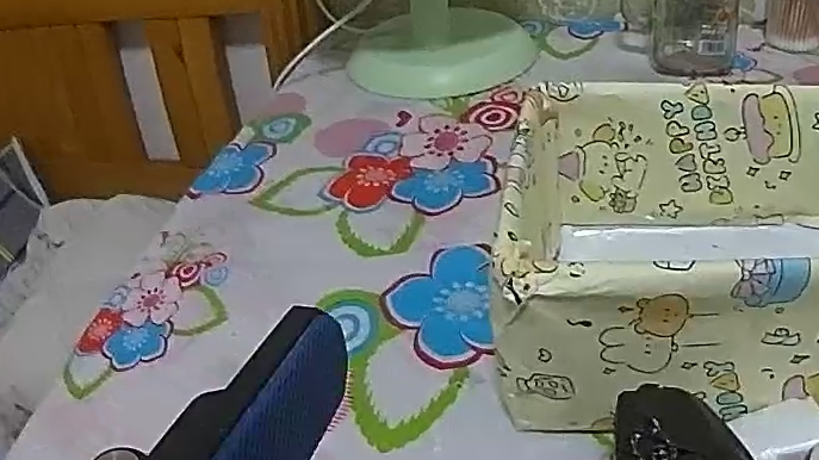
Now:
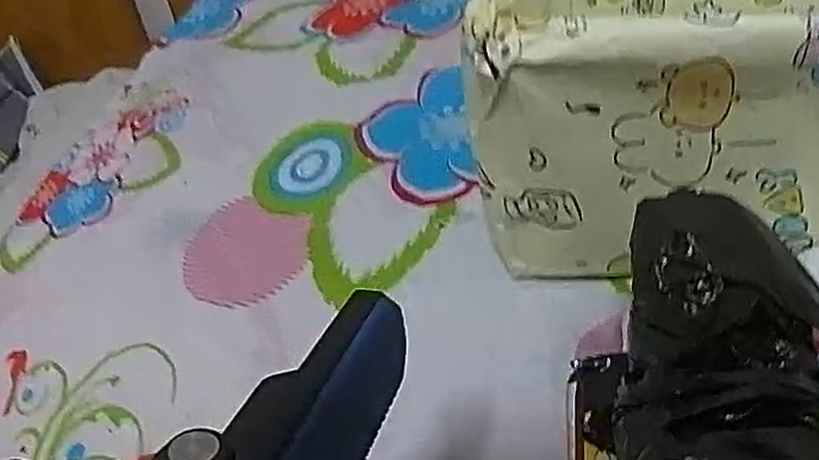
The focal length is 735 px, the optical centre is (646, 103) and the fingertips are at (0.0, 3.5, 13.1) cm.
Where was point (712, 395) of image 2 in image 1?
out of view
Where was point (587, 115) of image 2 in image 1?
[582, 327]
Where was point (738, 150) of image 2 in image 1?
[691, 349]
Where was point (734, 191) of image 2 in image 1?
[688, 378]
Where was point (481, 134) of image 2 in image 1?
[502, 334]
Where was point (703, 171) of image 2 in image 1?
[665, 363]
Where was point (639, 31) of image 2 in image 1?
[622, 274]
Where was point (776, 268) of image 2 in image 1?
[715, 440]
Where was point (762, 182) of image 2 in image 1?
[708, 370]
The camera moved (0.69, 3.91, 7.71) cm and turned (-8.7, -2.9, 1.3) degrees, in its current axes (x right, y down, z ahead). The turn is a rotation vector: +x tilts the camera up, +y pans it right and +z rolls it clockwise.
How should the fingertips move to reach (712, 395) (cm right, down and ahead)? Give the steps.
In image 1: out of view, so can't triangulate
Depth by eye ≈ 15.0 cm
Right of the camera ≈ 1.4 cm
Down from the camera ≈ 6.3 cm
Offset = (right, down, depth) - fingertips = (1.4, 6.3, 15.0) - (0.0, 3.5, 13.1) = (1.4, 2.8, 1.9) cm
Would closing now pinch that exact spot? no
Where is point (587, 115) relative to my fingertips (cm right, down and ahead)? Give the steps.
In image 1: (582, 327)
Lens distortion: too large to triangulate
Depth by eye ≈ 20.1 cm
Right of the camera = (x - centre x) · depth / focal length = (587 - 646) · 20.1 / 735 = -1.6 cm
Down from the camera = (y - centre y) · depth / focal length = (115 - 103) · 20.1 / 735 = 0.3 cm
Offset = (right, down, depth) - fingertips = (-1.6, 0.3, 20.1) - (0.0, 3.5, 13.1) = (-1.6, -3.2, 7.0) cm
Would closing now pinch that exact spot? no
